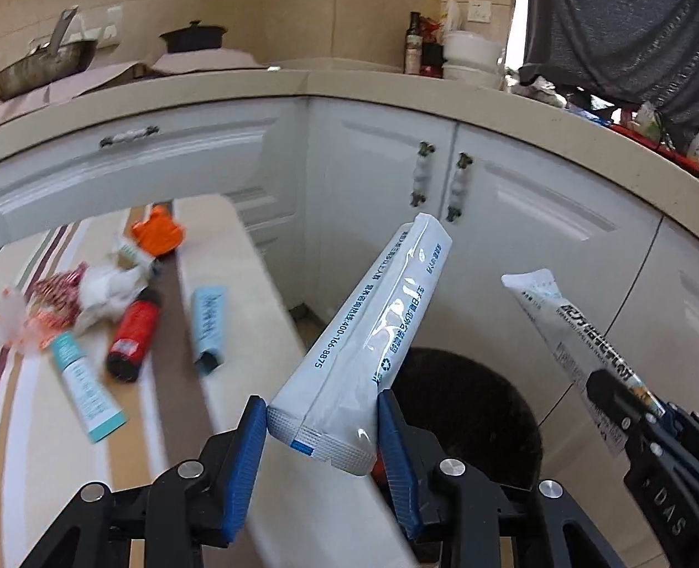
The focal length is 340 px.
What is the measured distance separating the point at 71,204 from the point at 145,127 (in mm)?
206

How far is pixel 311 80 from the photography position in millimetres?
667

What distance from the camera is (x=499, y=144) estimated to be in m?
0.441

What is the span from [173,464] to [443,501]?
0.410 ft

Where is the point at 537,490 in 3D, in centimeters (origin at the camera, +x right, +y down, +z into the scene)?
(4.7, 4.8, 6.1)

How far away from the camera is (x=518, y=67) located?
77.9cm

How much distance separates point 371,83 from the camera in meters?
0.551

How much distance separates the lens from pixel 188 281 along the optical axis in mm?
249

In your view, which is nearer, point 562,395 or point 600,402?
point 600,402

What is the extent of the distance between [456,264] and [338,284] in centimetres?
38.0

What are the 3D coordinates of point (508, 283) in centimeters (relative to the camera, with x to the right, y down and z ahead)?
(10.3, -0.2, 20.3)

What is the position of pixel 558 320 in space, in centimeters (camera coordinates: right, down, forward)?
(12.1, 1.8, 16.8)

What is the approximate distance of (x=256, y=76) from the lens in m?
0.594

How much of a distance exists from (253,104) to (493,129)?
0.492 m

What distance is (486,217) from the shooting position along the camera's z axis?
50.4 cm

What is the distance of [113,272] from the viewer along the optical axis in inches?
7.37

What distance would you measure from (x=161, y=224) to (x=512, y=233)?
1.530 ft

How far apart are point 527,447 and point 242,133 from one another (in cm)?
76.4

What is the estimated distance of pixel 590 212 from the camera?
0.365 meters

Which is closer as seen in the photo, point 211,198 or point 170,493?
point 170,493

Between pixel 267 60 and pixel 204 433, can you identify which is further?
pixel 267 60

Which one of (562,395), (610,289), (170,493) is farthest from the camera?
(562,395)

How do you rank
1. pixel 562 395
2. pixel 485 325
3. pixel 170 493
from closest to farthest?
pixel 170 493 < pixel 562 395 < pixel 485 325
